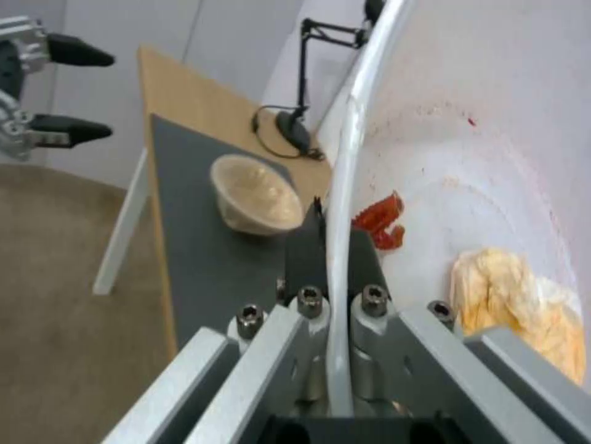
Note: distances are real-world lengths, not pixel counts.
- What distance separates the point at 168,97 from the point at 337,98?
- Looks like 26.3 inches.
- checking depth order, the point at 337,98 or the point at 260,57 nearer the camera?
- That's the point at 337,98.
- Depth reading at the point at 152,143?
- It's roughly 23.7 inches from the lens.
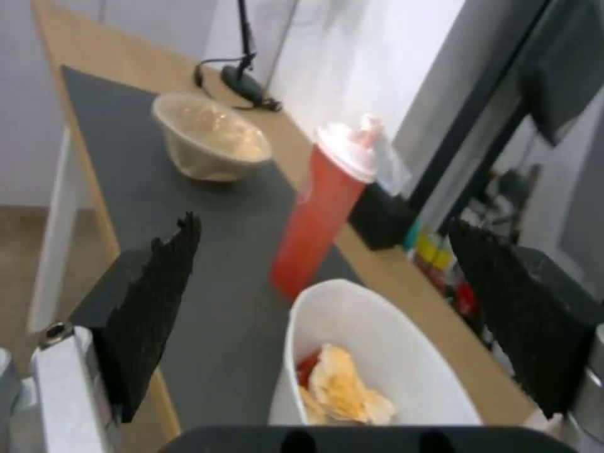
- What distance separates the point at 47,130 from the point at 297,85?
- Looks like 37.0 inches.
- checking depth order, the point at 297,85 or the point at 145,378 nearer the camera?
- That's the point at 145,378.
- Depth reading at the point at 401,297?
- It's roughly 24.7 inches from the lens.
